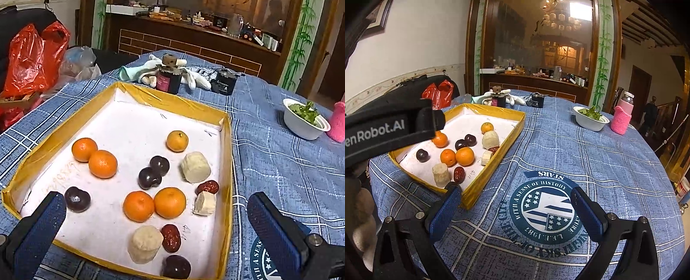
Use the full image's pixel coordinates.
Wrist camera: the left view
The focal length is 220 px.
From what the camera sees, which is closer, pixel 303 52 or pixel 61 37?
pixel 61 37

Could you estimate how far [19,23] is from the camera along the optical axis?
845 millimetres

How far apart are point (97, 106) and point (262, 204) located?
31.9cm

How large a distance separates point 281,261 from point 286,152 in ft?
1.249

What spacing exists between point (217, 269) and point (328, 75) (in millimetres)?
4988

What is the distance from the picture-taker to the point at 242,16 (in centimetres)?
107.7

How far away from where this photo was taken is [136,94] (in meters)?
0.400

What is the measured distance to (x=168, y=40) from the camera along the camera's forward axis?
4.043 feet

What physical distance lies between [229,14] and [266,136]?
1.179 meters

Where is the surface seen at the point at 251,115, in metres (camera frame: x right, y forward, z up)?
(0.188, 0.486, 0.056)

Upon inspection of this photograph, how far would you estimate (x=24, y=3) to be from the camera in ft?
3.100

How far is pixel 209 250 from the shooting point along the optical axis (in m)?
0.207

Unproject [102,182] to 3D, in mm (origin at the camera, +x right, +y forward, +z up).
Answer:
(-85, 250, -53)

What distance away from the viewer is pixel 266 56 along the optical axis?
1.150 meters

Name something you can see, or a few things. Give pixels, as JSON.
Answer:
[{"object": "yellow-rimmed tray", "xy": [223, 140]}]

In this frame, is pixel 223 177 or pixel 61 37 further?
pixel 61 37

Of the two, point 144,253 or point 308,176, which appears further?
point 308,176

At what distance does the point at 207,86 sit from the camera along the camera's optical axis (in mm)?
508
